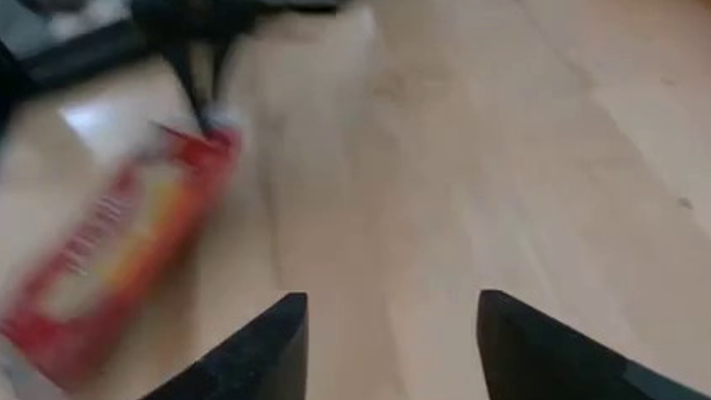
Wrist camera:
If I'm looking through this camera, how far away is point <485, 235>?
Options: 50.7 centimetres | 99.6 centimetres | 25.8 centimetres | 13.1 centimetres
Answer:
25.8 centimetres
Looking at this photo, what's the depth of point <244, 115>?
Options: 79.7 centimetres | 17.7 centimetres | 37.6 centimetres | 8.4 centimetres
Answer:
37.6 centimetres
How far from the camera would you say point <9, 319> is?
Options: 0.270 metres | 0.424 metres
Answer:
0.270 metres
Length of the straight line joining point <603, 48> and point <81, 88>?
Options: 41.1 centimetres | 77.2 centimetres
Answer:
41.1 centimetres
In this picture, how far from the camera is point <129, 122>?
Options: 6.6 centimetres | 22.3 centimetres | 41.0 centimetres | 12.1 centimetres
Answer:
41.0 centimetres
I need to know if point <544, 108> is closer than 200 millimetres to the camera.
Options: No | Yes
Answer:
No
